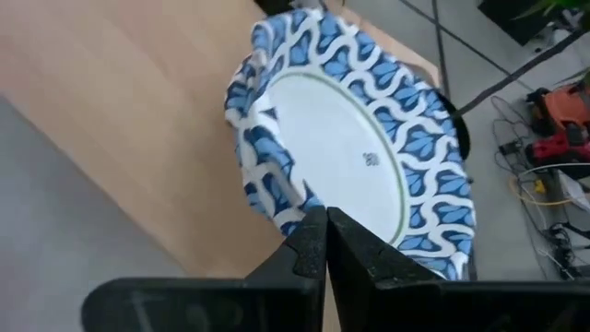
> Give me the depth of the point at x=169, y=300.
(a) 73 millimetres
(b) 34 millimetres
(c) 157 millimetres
b
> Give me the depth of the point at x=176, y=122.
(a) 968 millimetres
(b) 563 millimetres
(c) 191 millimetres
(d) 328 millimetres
c
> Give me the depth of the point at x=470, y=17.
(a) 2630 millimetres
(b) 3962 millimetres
a
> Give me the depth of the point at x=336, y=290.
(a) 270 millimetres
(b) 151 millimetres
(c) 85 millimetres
c
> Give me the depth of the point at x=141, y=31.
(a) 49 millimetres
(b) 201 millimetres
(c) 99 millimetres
b
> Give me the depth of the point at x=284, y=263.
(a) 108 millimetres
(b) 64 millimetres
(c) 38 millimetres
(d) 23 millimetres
b
